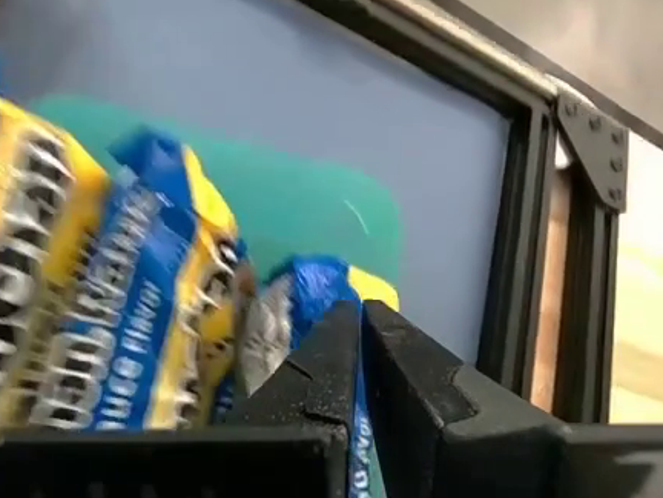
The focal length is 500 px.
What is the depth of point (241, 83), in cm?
23.6
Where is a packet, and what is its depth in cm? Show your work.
Location: (141, 357)
Opposite edges: (86, 276), (233, 320)
Size in the image = sqrt((233 - 86)**2 + (320 - 276)**2) = 153 px
Physical size ~ 3.7 cm
Depth = focal length * physical size / size in the image = 500 * 3.7 / 153 = 12.1 cm
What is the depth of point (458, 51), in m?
0.283
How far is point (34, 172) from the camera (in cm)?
10.3
